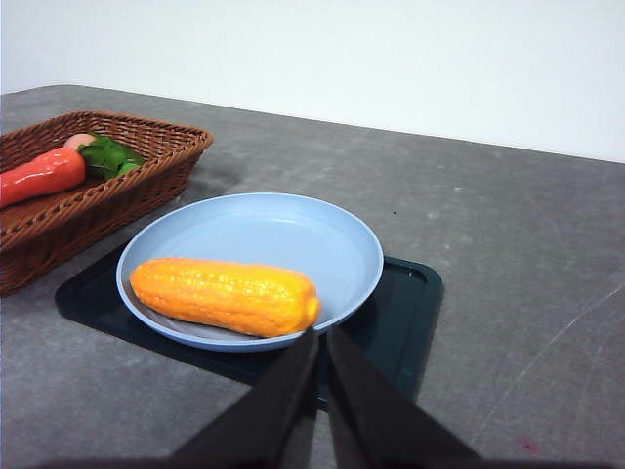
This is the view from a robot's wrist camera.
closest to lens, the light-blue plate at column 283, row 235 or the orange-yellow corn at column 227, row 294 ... The orange-yellow corn
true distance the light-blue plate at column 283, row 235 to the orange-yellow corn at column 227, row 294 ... 13.6 cm
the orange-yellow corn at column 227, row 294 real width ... 4.4 cm
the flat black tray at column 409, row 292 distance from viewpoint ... 35.1 cm
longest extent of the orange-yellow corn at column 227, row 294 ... 12.9 cm
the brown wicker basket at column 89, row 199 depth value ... 34.4 cm
